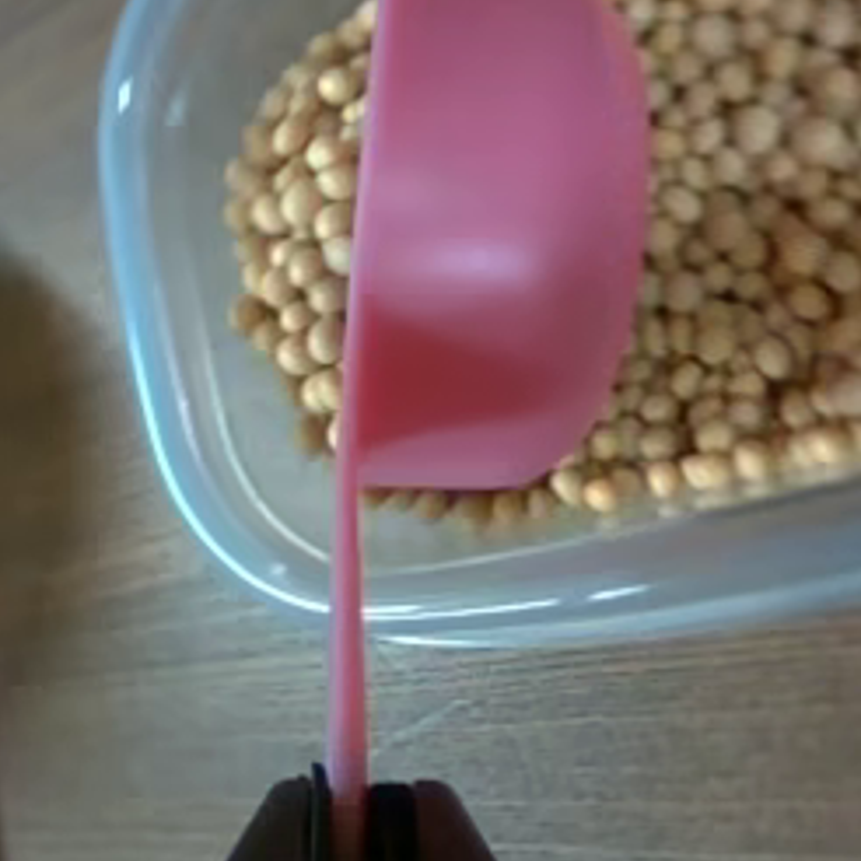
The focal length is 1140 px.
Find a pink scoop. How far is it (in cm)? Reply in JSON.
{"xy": [505, 124], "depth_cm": 12.0}
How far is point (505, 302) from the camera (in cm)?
12.3
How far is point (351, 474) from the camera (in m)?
0.12
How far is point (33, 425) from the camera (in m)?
0.30
